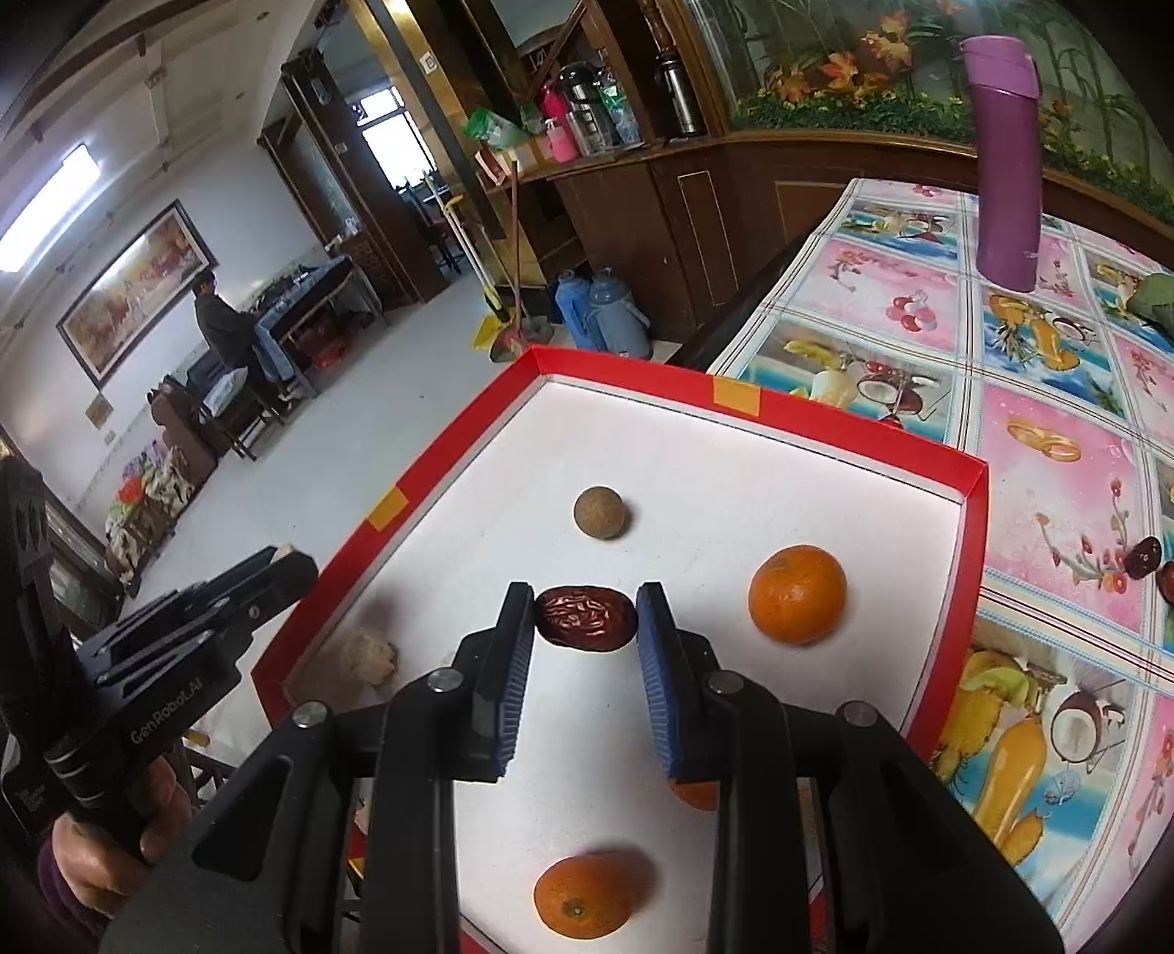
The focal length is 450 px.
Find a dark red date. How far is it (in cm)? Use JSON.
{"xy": [580, 617], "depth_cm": 11.8}
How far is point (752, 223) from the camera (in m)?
1.171
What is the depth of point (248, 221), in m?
3.009
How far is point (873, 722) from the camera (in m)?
0.063
